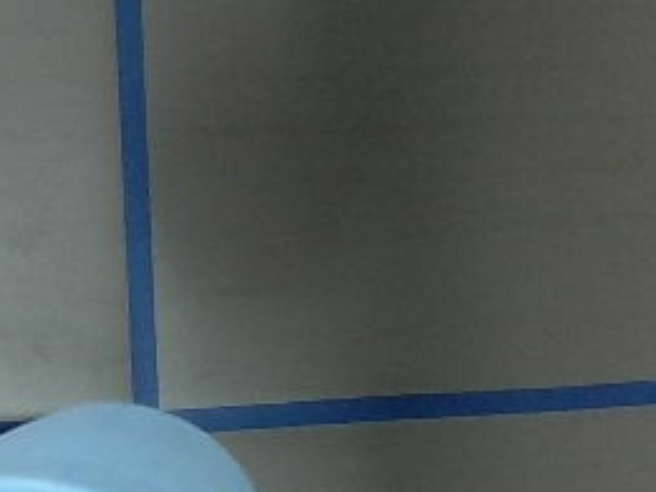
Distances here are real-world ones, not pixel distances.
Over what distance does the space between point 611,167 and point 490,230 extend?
53 mm

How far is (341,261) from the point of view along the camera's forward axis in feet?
1.49

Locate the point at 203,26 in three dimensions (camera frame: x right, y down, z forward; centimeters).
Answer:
(-4.7, -8.1, 43.7)

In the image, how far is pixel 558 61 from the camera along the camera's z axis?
1.511 ft

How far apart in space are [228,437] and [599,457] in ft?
0.49

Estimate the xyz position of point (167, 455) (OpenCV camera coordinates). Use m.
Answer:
(-0.024, 0.032, 0.176)

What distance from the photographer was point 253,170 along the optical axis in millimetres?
446

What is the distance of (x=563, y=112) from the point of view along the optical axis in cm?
46.3

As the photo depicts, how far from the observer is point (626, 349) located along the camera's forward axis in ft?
1.57

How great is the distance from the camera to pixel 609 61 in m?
0.46

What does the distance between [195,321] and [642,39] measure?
20.2cm

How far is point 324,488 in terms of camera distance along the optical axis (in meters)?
0.46

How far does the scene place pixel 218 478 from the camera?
7.13 inches

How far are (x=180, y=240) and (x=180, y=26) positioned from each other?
0.262ft

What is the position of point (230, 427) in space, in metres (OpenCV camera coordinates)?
(-0.038, 0.071, 0.455)

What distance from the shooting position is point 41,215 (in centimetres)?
43.5

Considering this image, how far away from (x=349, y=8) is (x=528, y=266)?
122mm
